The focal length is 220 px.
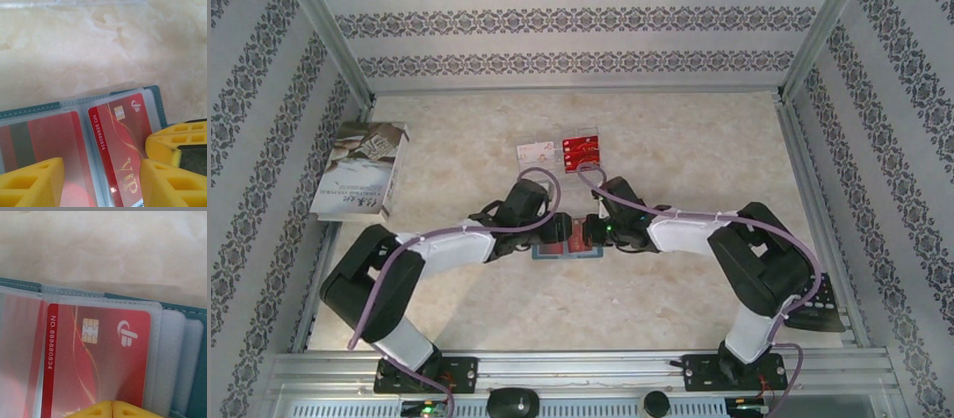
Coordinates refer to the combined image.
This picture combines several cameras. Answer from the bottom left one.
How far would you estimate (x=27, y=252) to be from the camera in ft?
0.47

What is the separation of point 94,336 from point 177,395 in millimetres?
42

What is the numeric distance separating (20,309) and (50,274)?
1.09 inches

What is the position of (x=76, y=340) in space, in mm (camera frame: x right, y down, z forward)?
(-12, 12, 103)

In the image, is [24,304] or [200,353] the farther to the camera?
[24,304]

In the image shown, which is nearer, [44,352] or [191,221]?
[191,221]

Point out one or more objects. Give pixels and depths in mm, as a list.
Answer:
- red plastic credit card [98, 355]: 97 mm

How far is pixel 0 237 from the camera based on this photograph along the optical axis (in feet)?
0.52

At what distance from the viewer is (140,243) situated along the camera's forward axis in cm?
10.5

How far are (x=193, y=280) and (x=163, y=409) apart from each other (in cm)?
5.4

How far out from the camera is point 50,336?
0.11 m

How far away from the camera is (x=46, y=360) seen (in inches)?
4.39

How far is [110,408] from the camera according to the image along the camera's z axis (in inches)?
3.13

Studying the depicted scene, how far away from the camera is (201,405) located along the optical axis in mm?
84

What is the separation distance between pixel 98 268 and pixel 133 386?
0.06 meters

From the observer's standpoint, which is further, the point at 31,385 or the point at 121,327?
the point at 31,385

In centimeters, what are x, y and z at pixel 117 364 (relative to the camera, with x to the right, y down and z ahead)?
(0.6, 2.1, 9.2)

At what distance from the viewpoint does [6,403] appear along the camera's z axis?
136 millimetres
